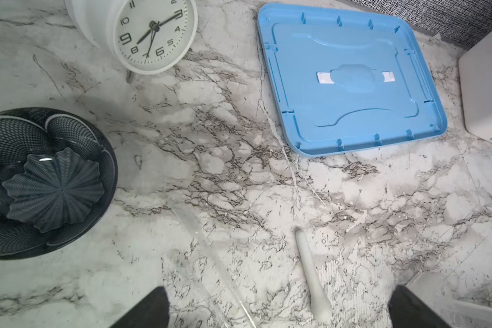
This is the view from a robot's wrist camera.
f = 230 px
| lateral move to align with the white clock (centimetres; positive means right) | -13.1 |
| the blue plastic lid at 355,92 left/right of gripper | right |
| the black patterned bowl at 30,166 horizontal offset from tool tip (centimetres; positive means right) | -22.6 |
| gripper tip distance to the white pestle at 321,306 (centimetres) | 20.1 |
